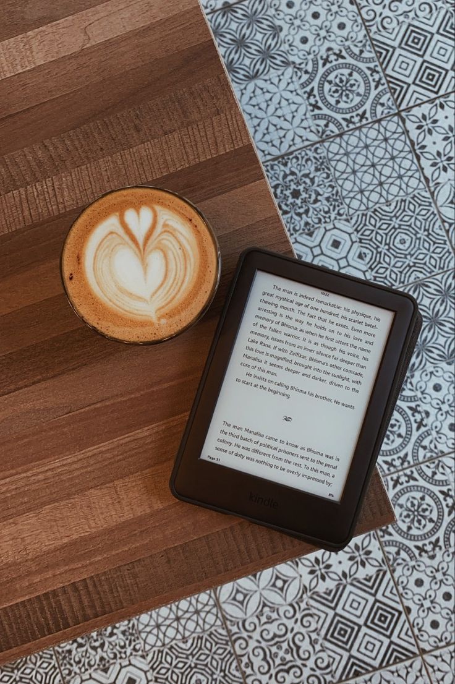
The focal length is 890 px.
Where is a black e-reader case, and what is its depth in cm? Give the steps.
Position in the image: (373, 430)
Edges: (256, 522), (344, 274)
Size in pixels = sqrt((344 - 256)^2 + (522 - 274)^2) = 263 px
True size: about 16.3 cm
Distance = focal length * true size / size in pixels = 890 * 16.3 / 263 = 55.2 cm
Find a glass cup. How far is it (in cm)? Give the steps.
Position in the image: (131, 239)
Edges: (67, 296), (206, 221)
Size in pixels = sqrt((206 - 67)^2 + (296 - 221)^2) = 158 px
True size: about 9.4 cm
Distance = focal length * true size / size in pixels = 890 * 9.4 / 158 = 52.9 cm
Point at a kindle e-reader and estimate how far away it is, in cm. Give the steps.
Position in the image: (295, 398)
Edges: (256, 521), (337, 273)
Size in pixels = sqrt((337 - 256)^2 + (521 - 273)^2) = 261 px
True size: about 16.1 cm
Distance = focal length * true size / size in pixels = 890 * 16.1 / 261 = 54.9 cm
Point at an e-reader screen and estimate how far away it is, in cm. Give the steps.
Position in the image: (297, 385)
Edges: (270, 479), (324, 290)
Size in pixels = sqrt((324 - 270)^2 + (479 - 290)^2) = 197 px
True size: about 12.1 cm
Distance = focal length * true size / size in pixels = 890 * 12.1 / 197 = 54.7 cm
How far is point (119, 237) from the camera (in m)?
0.525
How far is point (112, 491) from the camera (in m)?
0.568
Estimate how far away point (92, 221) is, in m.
0.524
